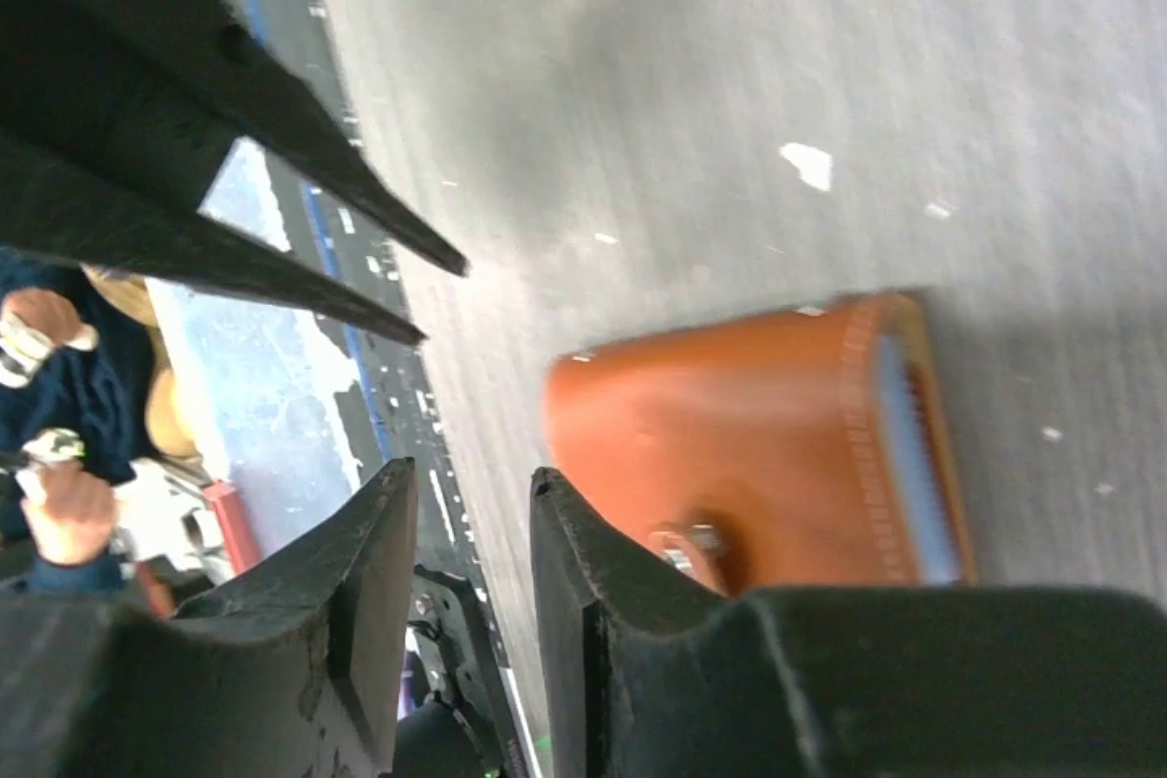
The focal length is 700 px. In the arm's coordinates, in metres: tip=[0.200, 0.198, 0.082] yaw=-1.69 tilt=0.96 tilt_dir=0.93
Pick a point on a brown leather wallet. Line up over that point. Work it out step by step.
Brown leather wallet: at (743, 444)
Spot straight below the gripper: (640, 408)
Offset right in the image ~ 0.032 m
Offset up in the image ~ 0.005 m, after correcting for the viewing angle (in raw pixels, the point is below the landing spot)
Image right, in the arm's axes = (cos(yaw), sin(yaw)) = (cos(-1.69), sin(-1.69)) = (-0.119, -0.993)
Image up, in the arm's axes = (-sin(yaw), cos(yaw)) = (0.993, -0.119)
Move = offset right * image right + offset up * image up = 0.032 * (-0.119, -0.993) + 0.005 * (0.993, -0.119) = (0.001, -0.032) m
Goal = tip + move = (0.200, 0.198) + (0.001, -0.032) = (0.201, 0.166) m
Distance to move = sqrt(0.001**2 + (-0.032)**2) = 0.032 m
Lined up before the move (within 0.02 m)? 0.032 >= 0.02, so no
